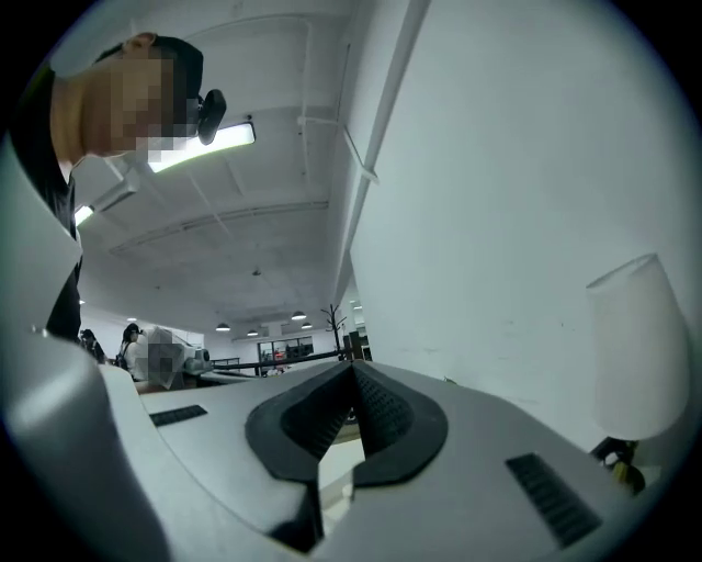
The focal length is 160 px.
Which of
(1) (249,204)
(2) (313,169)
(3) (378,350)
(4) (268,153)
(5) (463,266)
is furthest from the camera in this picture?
(1) (249,204)

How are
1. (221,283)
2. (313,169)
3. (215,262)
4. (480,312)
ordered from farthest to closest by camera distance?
(221,283), (215,262), (313,169), (480,312)

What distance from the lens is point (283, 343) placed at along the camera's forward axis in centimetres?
598.8

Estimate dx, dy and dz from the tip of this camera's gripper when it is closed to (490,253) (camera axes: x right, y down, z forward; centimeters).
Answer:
(35.6, -12.1, 24.0)

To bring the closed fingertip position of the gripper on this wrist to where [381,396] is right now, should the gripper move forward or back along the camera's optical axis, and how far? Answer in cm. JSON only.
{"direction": "back", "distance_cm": 2.6}

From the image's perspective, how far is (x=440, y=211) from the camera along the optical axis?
50.1 cm

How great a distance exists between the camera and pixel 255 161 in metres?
1.773

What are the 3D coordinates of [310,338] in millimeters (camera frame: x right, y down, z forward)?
(-1637, 2264, 6032)

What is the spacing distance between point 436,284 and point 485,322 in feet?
0.753

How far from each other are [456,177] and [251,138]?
5.647ft

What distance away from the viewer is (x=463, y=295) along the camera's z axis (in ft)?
1.490

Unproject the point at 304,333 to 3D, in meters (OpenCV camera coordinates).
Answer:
(-1.928, 2.095, 6.155)

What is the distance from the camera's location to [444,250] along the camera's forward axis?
51.3cm

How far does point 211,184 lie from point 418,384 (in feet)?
10.388

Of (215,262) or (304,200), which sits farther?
(215,262)

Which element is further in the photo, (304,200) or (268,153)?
(304,200)

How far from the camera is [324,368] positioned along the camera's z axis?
0.318 ft

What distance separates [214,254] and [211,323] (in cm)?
443.0

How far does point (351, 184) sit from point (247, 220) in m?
2.430

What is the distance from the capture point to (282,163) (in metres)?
1.930

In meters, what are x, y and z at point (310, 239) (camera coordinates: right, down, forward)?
(-1.008, -0.946, 3.775)

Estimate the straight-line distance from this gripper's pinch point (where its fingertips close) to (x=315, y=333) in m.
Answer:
6.530

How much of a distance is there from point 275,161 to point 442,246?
2.468 meters

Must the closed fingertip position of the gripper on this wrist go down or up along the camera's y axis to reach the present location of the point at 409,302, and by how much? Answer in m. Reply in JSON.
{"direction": "down", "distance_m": 0.058}

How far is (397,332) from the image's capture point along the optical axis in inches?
37.13

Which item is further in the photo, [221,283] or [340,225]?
[221,283]

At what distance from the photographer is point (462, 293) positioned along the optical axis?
0.458 metres
